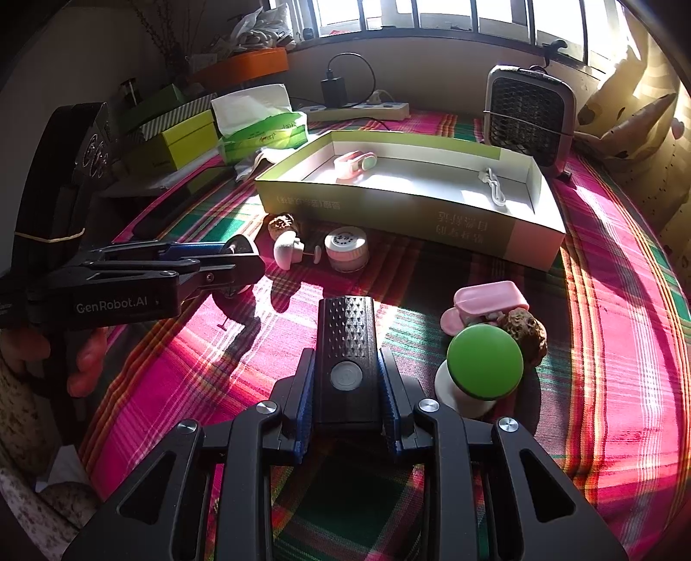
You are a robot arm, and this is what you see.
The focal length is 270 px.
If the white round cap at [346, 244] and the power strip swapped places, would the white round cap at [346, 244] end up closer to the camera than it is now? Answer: no
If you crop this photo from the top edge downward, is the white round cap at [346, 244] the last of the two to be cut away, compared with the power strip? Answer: yes
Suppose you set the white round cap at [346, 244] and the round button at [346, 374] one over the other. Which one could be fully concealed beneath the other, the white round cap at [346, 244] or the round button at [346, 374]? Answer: the round button
